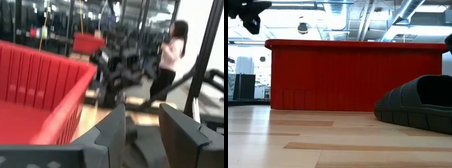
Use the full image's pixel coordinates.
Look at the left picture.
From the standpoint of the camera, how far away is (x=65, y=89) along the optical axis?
0.626 metres

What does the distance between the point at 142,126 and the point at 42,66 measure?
0.396m

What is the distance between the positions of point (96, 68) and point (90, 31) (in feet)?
12.801

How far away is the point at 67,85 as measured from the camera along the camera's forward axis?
62.0 cm

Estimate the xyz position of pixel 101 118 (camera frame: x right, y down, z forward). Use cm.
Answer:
(-3.9, 13.6, 68.7)

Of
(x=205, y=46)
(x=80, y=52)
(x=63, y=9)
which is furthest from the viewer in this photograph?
(x=63, y=9)

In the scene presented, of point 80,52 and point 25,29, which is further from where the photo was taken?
point 25,29

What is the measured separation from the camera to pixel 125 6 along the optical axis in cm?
374.8

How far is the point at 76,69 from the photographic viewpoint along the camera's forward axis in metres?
0.598

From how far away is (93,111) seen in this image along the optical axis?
741 mm

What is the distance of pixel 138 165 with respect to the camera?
0.421 meters

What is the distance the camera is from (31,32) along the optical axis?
14.920 feet

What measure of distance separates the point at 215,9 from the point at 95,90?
656 mm

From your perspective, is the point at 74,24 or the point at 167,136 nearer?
the point at 167,136

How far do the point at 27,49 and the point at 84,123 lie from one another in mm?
315

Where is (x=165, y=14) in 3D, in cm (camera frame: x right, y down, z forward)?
(119.8, -157.8, 377.2)

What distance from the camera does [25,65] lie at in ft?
1.986
